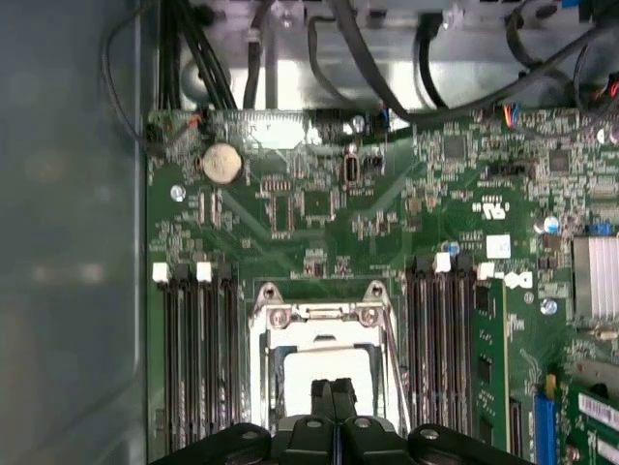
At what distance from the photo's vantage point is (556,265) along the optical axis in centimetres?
20.5

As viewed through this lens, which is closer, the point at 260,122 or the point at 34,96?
the point at 34,96

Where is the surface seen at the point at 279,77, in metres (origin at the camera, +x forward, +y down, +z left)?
(0.221, -0.093, 0.017)

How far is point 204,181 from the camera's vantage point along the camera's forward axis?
202 millimetres

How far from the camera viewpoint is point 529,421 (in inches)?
8.00

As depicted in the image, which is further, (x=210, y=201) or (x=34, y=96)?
(x=210, y=201)

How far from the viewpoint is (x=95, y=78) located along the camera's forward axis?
6.15 inches

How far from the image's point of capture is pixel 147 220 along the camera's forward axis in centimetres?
20.0

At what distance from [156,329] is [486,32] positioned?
0.251m

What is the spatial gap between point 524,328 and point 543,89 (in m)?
0.139

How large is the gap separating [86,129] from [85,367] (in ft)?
0.303

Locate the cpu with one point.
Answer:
(326, 374)

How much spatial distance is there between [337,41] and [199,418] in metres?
0.220

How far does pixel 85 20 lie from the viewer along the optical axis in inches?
5.88

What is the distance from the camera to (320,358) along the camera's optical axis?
192mm

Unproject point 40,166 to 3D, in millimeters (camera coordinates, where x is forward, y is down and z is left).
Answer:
(122, -23, 86)

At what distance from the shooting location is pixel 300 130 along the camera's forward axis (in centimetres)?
20.5
